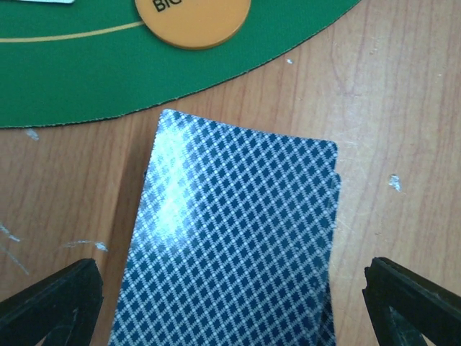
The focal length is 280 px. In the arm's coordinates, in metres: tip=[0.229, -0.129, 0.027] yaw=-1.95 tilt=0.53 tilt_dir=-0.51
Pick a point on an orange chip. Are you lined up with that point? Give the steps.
Orange chip: pixel (189, 24)
Spot straight below the gripper: (232, 277)
Offset right in the picture ≈ -0.016 m
Offset up in the picture ≈ 0.098 m
Picture right, in the arm's axes = (cos(yaw), sin(yaw)) = (cos(-1.95), sin(-1.95)) = (-0.370, -0.929)
Picture up, in the arm's axes = (-sin(yaw), cos(yaw)) = (0.929, -0.370)
Move = offset right × picture right + offset up × picture up = -0.016 × (-0.370, -0.929) + 0.098 × (0.929, -0.370) = (0.097, -0.021) m
Goal = tip + move = (0.229, -0.129) + (0.097, -0.021) = (0.326, -0.150) m
Length of the move = √(0.097² + (-0.021)²) = 0.099 m
Lined up (within 0.02 m)? 0.099 ≥ 0.02, so no
